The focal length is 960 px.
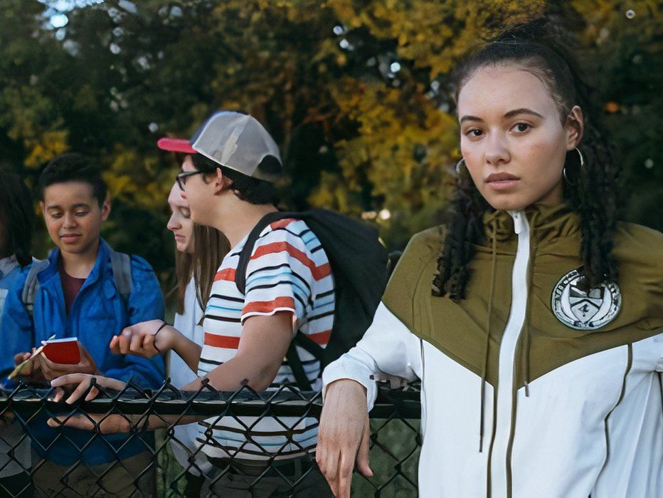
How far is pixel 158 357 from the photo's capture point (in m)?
2.50

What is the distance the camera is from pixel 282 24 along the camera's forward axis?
6430 millimetres

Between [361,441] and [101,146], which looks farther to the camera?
[101,146]

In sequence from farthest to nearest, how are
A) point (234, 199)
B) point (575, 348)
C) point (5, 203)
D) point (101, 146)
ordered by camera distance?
point (101, 146) → point (5, 203) → point (234, 199) → point (575, 348)

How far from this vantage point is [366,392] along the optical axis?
4.69 ft

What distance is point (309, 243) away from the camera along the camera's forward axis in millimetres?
1983

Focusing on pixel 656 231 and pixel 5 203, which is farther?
pixel 5 203

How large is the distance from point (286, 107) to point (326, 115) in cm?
49

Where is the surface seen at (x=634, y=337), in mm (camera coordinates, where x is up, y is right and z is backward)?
(-120, 414, -1284)

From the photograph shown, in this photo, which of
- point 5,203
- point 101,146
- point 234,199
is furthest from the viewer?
point 101,146

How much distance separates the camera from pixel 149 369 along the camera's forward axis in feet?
7.92

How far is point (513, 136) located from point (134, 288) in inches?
55.6

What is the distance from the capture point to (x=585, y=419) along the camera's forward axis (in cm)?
127

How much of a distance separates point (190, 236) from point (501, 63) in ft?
4.42

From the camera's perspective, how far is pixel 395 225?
5.84 m

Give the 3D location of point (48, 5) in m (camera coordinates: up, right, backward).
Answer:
(1.57, -1.82, -6.26)

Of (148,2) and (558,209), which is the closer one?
(558,209)

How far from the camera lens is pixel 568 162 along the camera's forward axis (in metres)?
1.42

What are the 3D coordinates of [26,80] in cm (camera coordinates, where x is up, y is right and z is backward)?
(109, -197, -630)

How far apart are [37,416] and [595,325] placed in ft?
3.93

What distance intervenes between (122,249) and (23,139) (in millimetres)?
1384

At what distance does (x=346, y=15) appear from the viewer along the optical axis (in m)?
5.82

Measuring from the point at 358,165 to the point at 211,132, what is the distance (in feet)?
12.2
